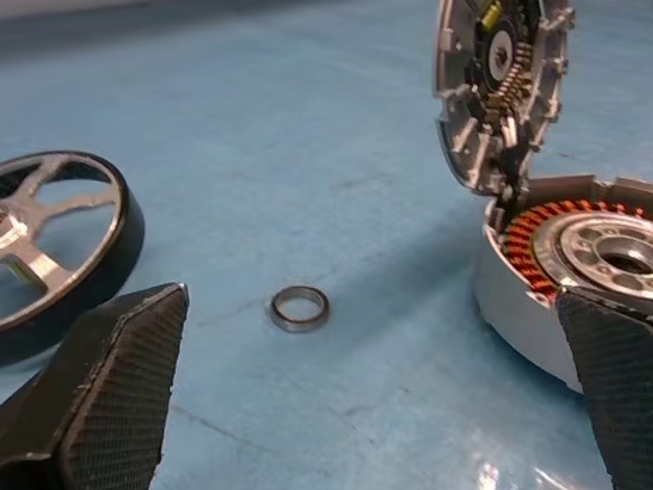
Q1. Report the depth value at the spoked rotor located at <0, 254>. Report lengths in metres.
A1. 0.172

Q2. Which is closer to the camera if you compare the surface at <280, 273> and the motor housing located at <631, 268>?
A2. motor housing located at <631, 268>

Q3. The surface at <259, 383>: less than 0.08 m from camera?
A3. no

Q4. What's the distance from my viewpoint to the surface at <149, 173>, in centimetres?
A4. 27.2

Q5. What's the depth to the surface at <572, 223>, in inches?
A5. 7.5

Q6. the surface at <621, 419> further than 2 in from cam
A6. yes

